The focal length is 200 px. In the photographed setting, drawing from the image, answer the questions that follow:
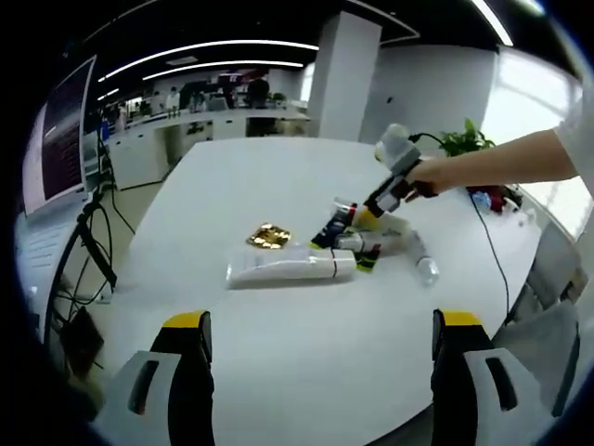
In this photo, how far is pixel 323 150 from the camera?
34.13 inches

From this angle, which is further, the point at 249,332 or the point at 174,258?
the point at 174,258

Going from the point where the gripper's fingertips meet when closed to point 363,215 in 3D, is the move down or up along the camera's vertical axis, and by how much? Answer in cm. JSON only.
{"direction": "up", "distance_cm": 7.7}

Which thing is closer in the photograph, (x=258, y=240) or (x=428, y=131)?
(x=258, y=240)

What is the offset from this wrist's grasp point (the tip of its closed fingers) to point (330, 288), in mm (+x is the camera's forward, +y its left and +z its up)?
(152, -25, -35)

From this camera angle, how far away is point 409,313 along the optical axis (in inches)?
9.85

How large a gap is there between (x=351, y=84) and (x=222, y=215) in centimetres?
276.0

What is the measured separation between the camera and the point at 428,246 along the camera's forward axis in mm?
387

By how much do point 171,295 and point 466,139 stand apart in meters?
1.274

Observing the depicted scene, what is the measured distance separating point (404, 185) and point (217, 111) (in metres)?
3.006

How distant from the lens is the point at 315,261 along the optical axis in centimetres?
27.6

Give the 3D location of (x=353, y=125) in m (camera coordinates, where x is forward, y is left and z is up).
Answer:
(2.662, -0.573, 1.568)

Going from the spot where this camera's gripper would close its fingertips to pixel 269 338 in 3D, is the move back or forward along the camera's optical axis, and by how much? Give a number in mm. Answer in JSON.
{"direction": "forward", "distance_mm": 79}

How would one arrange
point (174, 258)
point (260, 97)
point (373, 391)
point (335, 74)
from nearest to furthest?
1. point (373, 391)
2. point (174, 258)
3. point (335, 74)
4. point (260, 97)

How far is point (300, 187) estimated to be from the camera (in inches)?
20.34

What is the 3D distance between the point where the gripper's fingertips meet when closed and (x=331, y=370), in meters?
0.124

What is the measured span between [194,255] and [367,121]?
3.708 metres

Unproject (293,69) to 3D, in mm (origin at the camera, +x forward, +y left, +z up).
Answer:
(4327, 636, 4680)

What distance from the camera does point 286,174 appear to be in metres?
0.577

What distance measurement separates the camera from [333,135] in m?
2.654

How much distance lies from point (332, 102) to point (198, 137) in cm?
317.5

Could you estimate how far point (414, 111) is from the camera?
88.03 inches

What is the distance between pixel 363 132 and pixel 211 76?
427.7 cm

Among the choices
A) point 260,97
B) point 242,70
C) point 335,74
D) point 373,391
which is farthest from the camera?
point 242,70

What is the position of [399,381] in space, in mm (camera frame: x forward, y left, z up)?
(167, -101, -183)

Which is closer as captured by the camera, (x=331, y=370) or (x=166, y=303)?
(x=331, y=370)

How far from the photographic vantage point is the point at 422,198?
0.604 meters
